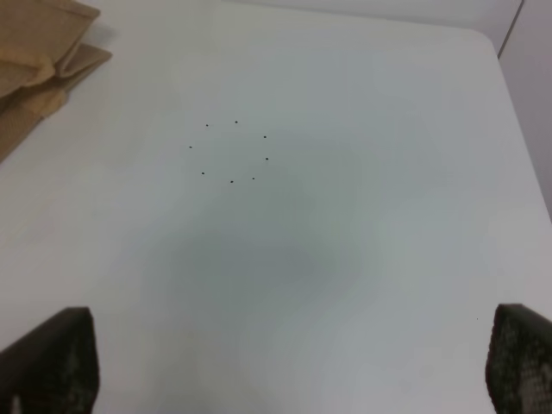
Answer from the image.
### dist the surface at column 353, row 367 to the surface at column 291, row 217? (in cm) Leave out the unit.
14.7

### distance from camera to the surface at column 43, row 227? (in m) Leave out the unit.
0.449

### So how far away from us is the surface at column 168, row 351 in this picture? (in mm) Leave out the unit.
379

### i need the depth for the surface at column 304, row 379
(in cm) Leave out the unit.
37.0

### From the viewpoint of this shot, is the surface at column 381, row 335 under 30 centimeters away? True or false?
false

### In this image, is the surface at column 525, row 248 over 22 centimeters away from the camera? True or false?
true

